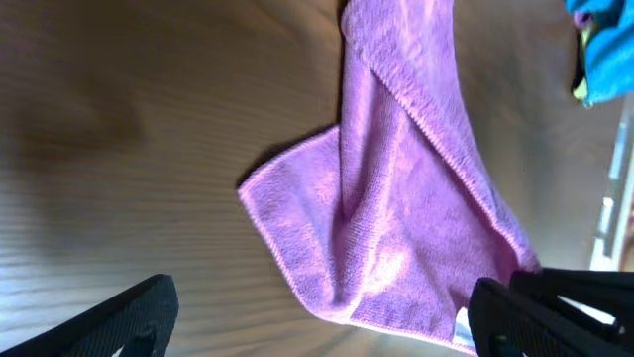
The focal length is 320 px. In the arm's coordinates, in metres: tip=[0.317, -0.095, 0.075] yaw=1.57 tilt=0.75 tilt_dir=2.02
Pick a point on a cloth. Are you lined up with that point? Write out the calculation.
Cloth: at (349, 197)
Going straight down, the gripper lands at: (203, 223)
Offset right in the image ≈ 0.090 m
Offset up in the image ≈ 0.004 m
Image right, in the arm's axes = (cos(yaw), sin(yaw)) = (cos(1.57), sin(1.57)) = (0.001, 1.000)
Image up, in the arm's axes = (-sin(yaw), cos(yaw)) = (-1.000, 0.001)
Move = offset right · image right + offset up · image up = 0.090 · (0.001, 1.000) + 0.004 · (-1.000, 0.001) = (-0.004, 0.090) m
Target = tip + move = (0.317, -0.095) + (-0.004, 0.090) = (0.313, -0.005) m
Distance to move = √((-0.004)² + 0.090²) = 0.090 m
Lined up (within 0.02 m)? 0.090 ≥ 0.02, so no
